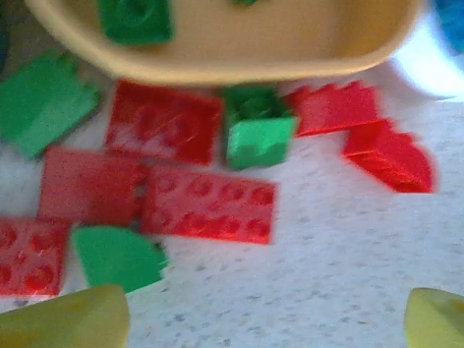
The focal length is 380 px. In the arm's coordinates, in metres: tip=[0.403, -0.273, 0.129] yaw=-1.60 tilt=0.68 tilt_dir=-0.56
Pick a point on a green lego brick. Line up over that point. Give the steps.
Green lego brick: at (42, 100)
Where the gripper would land: (185, 253)
Gap right in the image: about -0.066 m
Gap up in the image: about 0.069 m
Image right, in the arm's axes = (cos(yaw), sin(yaw)) = (cos(-1.60), sin(-1.60)) = (-0.029, -1.000)
Image up, in the arm's axes = (-sin(yaw), cos(yaw)) = (1.000, -0.029)
Move = gap right * image right + gap up * image up = -0.066 * (-0.029, -1.000) + 0.069 * (1.000, -0.029) = (0.071, 0.064) m
New position = tip + move = (0.403, -0.273) + (0.071, 0.064) = (0.474, -0.209) m
Distance to move = sqrt(0.071^2 + 0.064^2) = 0.096 m
Already lined up (within 0.02 m)? 0.096 >= 0.02, so no
